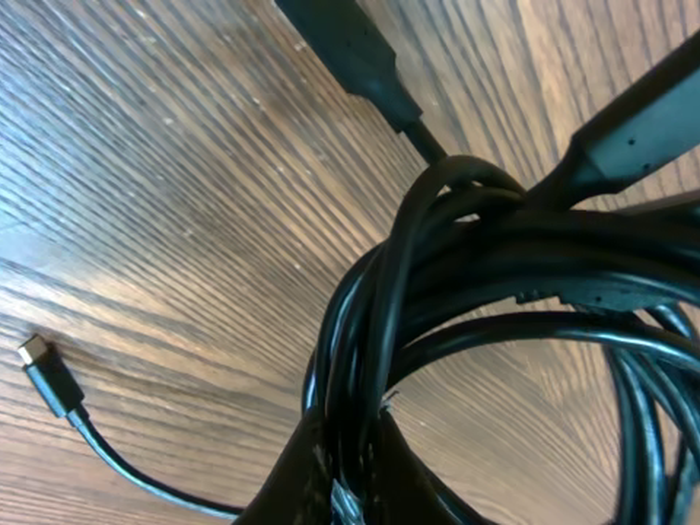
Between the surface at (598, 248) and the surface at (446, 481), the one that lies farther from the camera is the surface at (446, 481).
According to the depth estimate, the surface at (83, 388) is 188 mm from the camera.
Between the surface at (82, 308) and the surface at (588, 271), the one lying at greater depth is the surface at (82, 308).
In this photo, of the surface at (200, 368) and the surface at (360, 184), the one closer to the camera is the surface at (360, 184).
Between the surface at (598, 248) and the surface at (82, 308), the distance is 161 mm.
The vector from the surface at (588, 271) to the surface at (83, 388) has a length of 188 mm.
